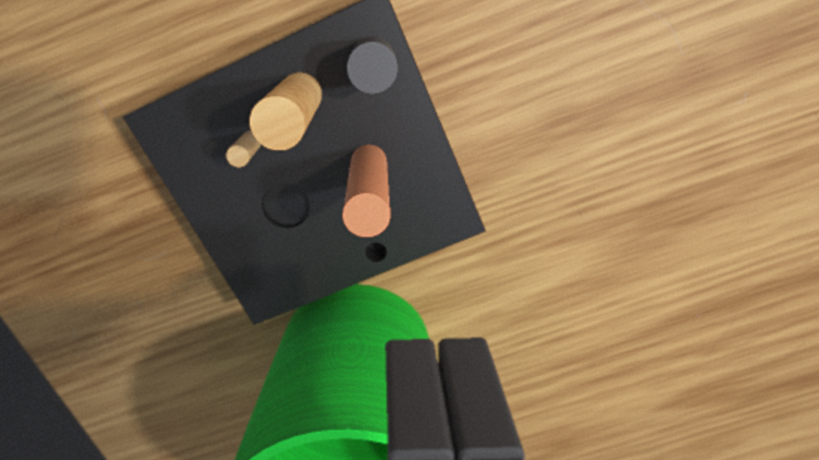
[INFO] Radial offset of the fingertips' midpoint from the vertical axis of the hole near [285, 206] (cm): 4.7 centimeters
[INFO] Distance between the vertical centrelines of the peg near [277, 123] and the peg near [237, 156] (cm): 2.5 centimeters
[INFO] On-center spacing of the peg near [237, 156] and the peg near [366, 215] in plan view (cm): 4.3 centimeters
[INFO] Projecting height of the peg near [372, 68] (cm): 2.5 centimeters
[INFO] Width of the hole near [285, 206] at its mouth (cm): 1.8 centimeters
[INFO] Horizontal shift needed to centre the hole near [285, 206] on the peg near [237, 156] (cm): 2.8 centimeters
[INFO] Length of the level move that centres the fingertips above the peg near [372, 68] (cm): 5.7 centimeters
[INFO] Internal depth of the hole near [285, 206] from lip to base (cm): 0.4 centimeters
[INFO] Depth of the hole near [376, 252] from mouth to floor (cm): 1.1 centimeters
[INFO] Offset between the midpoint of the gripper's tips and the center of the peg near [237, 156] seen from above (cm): 6.4 centimeters
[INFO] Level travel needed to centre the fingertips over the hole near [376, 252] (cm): 2.2 centimeters
